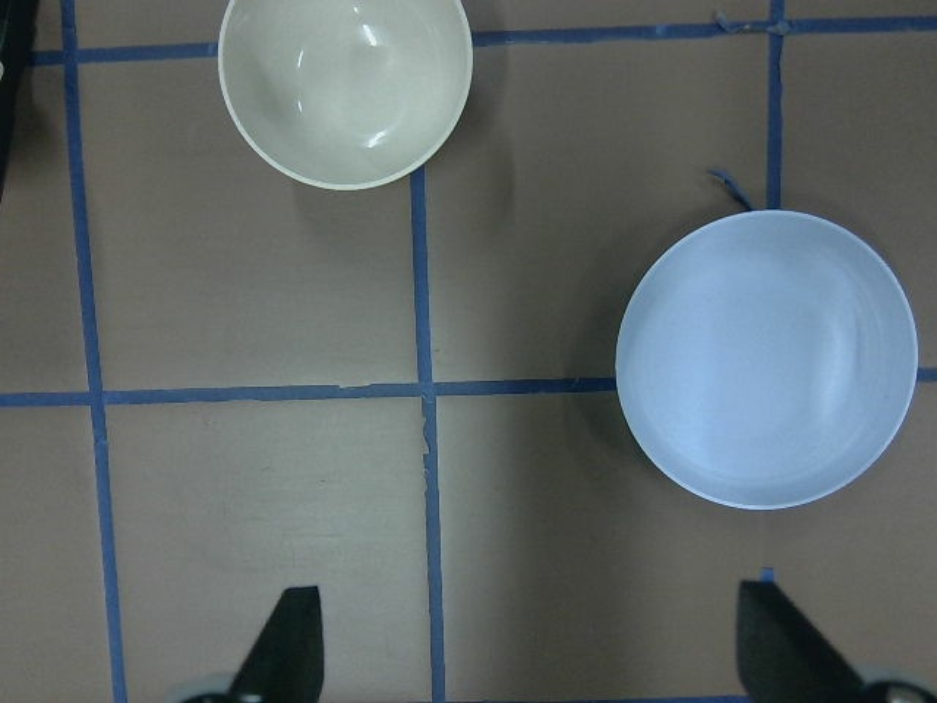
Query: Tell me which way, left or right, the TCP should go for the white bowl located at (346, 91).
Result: left
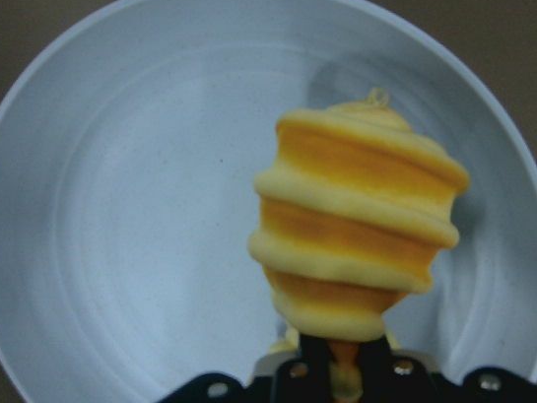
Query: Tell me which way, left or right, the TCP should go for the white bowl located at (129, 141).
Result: left
